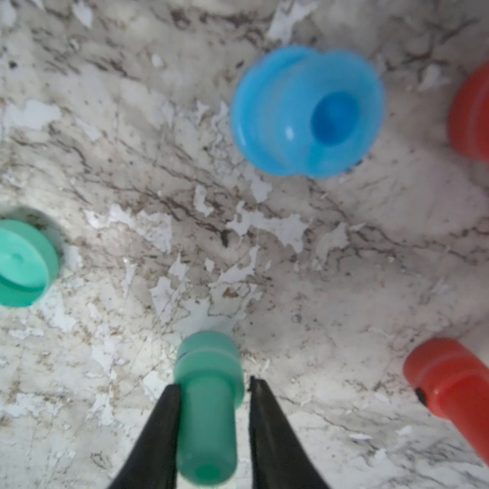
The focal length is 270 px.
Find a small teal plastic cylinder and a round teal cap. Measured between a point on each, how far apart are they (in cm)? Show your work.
Small teal plastic cylinder: at (215, 447), depth ~ 7.0 cm
Round teal cap: at (9, 260), depth ~ 8.9 cm
Offset in the image plane ~ 8.0 cm
Depth offset = 8.9 - 7.0 = 1.9 cm
Straight-line distance = sqrt(offset in the image plane**2 + depth offset**2) = sqrt(8.0**2 + 1.9**2) = 8.2 cm
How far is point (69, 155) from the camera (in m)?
0.079
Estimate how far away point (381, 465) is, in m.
0.147
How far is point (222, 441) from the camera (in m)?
0.071
